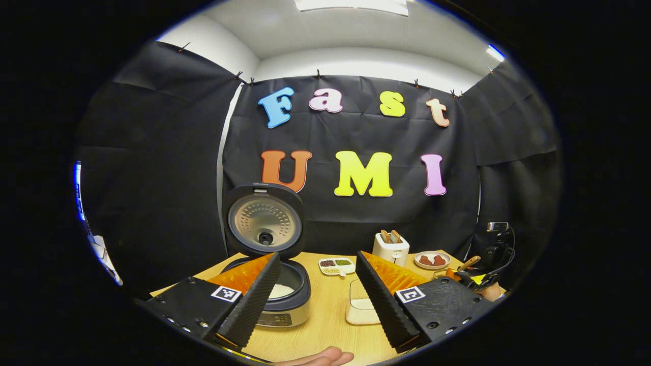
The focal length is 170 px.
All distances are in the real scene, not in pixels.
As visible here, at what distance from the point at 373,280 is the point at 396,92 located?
4.047 feet

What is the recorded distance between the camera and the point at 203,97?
639mm

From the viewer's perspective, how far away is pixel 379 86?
2.949 feet

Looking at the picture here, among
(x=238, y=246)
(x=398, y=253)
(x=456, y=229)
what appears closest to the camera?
(x=238, y=246)

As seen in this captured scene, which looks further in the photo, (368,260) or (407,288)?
(368,260)

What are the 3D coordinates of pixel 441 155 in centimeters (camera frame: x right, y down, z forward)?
(72.5, -20.4, 80.3)

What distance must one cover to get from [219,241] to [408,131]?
1445 millimetres

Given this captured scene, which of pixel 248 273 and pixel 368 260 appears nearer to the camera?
pixel 248 273

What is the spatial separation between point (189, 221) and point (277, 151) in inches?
28.12

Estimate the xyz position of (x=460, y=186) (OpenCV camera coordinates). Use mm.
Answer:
(805, 10, 710)

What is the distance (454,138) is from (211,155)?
1.56 m

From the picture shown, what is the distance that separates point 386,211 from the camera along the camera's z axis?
0.85 metres

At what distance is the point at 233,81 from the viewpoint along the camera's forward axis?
0.81 metres

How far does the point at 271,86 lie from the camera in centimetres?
95.0

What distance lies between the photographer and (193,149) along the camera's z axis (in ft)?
2.21

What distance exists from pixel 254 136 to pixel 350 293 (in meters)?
1.06

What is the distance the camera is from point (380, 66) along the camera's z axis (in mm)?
950

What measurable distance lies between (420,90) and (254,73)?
1399mm

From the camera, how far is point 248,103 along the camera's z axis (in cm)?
95.0

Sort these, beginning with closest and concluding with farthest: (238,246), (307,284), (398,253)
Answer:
(307,284), (238,246), (398,253)

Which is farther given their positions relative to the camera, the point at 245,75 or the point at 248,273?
the point at 245,75

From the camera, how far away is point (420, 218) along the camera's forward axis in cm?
79.8

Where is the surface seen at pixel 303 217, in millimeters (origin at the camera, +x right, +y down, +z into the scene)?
(-51, 90, 386)
